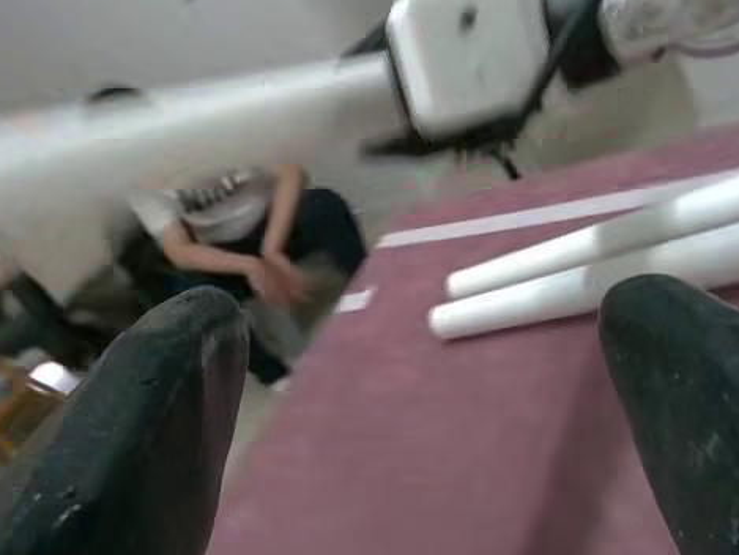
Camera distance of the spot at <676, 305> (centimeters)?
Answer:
approximately 8.4 centimeters
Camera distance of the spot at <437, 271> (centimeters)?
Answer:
approximately 62.3 centimeters
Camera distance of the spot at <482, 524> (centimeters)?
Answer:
approximately 38.2 centimeters
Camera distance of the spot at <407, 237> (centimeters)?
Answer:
approximately 71.0 centimeters
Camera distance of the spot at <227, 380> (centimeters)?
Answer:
approximately 8.8 centimeters
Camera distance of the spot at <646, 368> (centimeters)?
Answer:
approximately 8.4 centimeters
